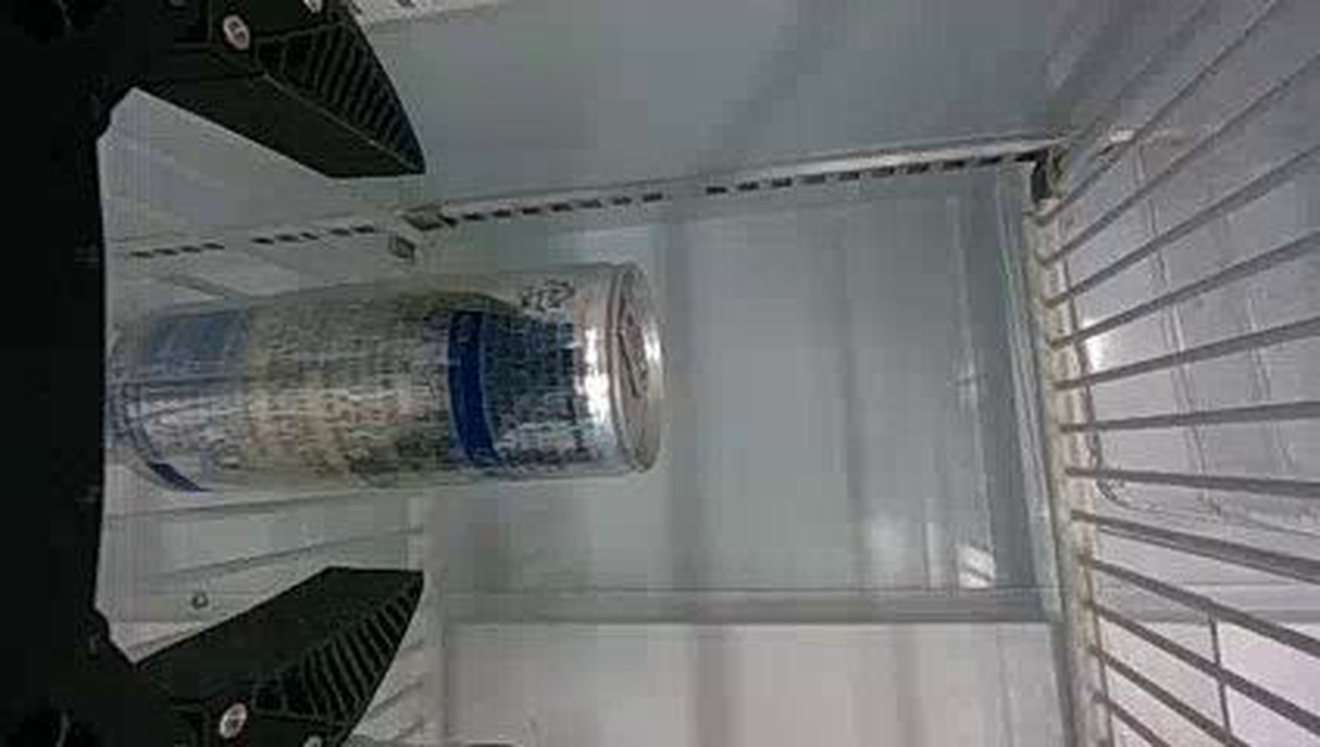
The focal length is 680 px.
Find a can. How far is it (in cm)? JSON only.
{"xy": [390, 381], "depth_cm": 15.3}
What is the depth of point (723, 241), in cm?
32.2
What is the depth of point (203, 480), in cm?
17.2
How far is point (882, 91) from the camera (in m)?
0.227
